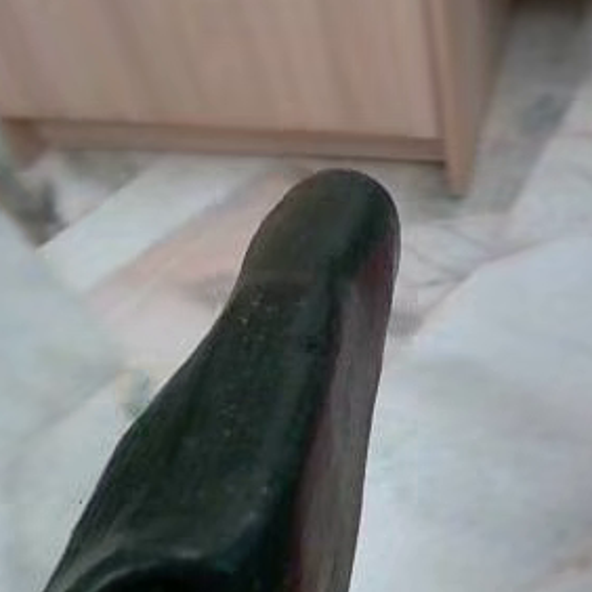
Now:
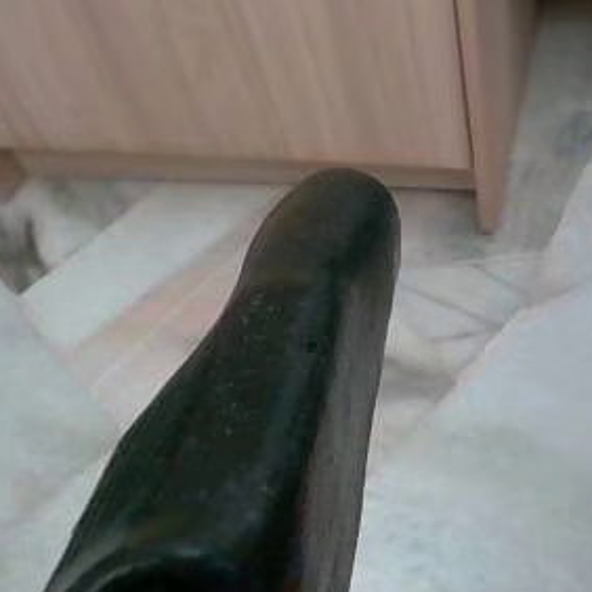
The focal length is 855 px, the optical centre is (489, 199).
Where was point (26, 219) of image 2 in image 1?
[45, 183]
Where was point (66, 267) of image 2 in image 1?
[80, 224]
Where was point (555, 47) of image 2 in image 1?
[526, 39]
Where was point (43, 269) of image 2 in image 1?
[60, 226]
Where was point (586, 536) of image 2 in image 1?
[530, 448]
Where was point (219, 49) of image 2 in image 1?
[220, 28]
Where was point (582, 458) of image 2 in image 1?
[530, 385]
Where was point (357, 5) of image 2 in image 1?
out of view
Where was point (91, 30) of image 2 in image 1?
[108, 10]
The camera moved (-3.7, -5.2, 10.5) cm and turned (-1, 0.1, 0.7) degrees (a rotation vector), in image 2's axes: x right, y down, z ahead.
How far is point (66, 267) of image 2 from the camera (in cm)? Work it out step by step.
In image 1: (80, 224)
Lens distortion: small
With the camera's turn undone = (80, 224) rotated by (1, -0.1, -0.7) degrees = (79, 214)
Shift in y = 214 - 267 = -53 px
Pixels from centre = 214 - 199 = 15 px
Depth = (focal length * move down - pixels from centre * move ahead) / shift = (855 * (-5.2) - 15 * 10.5) / (-53) = (-4446 - 157.5) / (-53) = -4603.5 / (-53) = 86.9 cm
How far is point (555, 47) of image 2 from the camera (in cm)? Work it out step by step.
In image 1: (526, 39)
Lens distortion: small
With the camera's turn undone = (526, 39) rotated by (1, -0.1, -0.7) degrees = (523, 23)
Shift in x = 523 - 555 = -32 px
Pixels from centre = 523 - 489 = 34 px
Depth = (focal length * move right - pixels from centre * move ahead) / shift = (855 * (-3.7) - 34 * 10.5) / (-32) = (-3163.5 - 357) / (-32) = -3520.5 / (-32) = 110.0 cm
